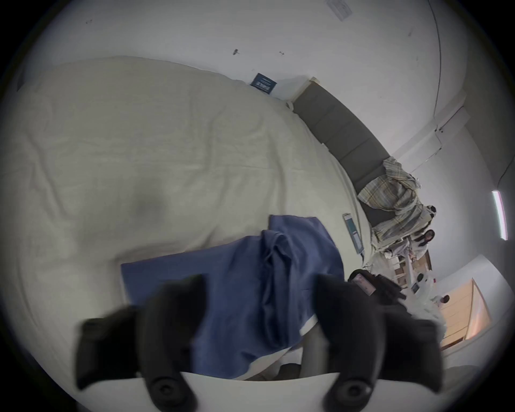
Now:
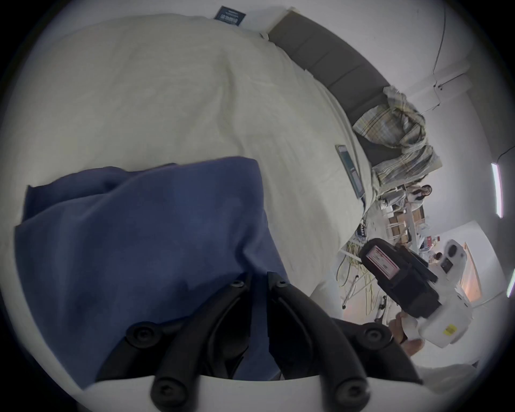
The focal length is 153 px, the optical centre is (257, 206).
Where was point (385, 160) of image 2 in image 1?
[382, 221]
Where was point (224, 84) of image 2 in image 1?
[278, 177]
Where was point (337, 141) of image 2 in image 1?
[344, 211]
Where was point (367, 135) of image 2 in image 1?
[368, 202]
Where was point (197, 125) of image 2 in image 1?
[270, 211]
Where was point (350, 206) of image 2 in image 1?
[351, 260]
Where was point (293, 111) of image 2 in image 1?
[316, 194]
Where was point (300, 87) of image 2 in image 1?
[320, 168]
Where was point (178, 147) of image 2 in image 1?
[263, 224]
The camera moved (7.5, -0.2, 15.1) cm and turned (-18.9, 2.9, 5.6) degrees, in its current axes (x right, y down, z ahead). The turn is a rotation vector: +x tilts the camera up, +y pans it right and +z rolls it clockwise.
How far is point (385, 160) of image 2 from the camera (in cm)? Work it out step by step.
In image 1: (382, 221)
Lens distortion: too large to triangulate
Depth ≈ 43.5 cm
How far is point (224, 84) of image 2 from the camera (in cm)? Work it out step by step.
In image 1: (278, 177)
Lens distortion: too large to triangulate
Depth ≈ 19.3 cm
